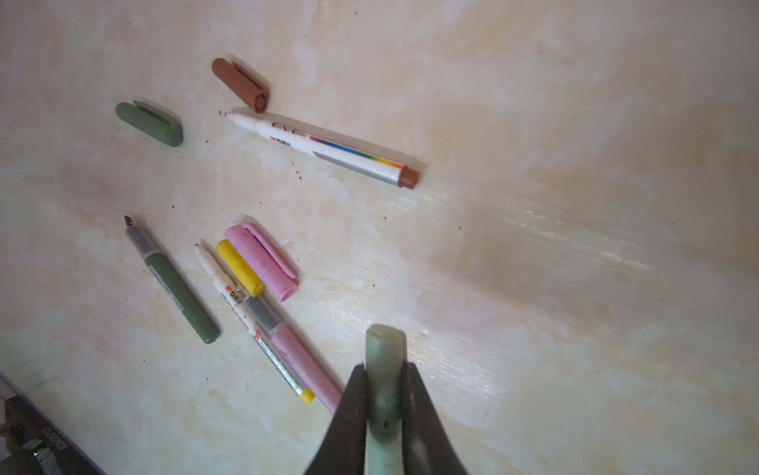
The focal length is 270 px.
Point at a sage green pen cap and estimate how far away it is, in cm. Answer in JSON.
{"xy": [148, 119], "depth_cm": 18.7}
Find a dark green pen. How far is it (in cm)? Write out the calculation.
Pixel: (156, 261)
Edges: (124, 218), (215, 339)
Apparent span = √((215 − 124)² + (339 − 218)²) = 151 px
Real span ≈ 12.1 cm
Distance from the camera = focal length × real span ÷ apparent span = 270 × 12.1 ÷ 151 = 21.6 cm
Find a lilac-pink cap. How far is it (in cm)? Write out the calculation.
Pixel: (246, 238)
Edges: (235, 225), (292, 293)
Apparent span = √((292 − 235)² + (293 − 225)²) = 89 px
Real span ≈ 5.7 cm
Distance from the camera = focal length × real span ÷ apparent span = 270 × 5.7 ÷ 89 = 17.3 cm
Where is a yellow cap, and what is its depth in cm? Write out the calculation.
Pixel: (233, 259)
Edges: (218, 243), (260, 293)
Apparent span = √((260 − 218)² + (293 − 243)²) = 65 px
Real span ≈ 4.2 cm
Distance from the camera = focal length × real span ÷ apparent span = 270 × 4.2 ÷ 65 = 17.4 cm
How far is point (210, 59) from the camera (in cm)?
17.7
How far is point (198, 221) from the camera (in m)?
0.196
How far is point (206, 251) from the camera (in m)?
0.192
